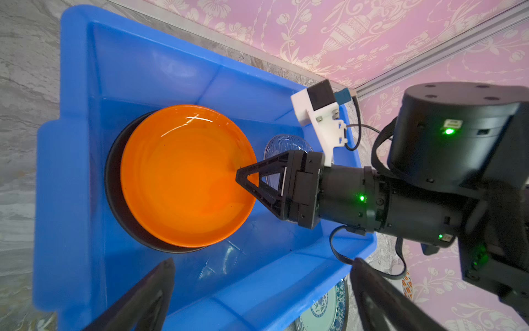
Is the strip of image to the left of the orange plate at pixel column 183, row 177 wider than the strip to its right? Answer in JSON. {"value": "no"}
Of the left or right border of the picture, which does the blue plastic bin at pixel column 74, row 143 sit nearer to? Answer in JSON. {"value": "left"}
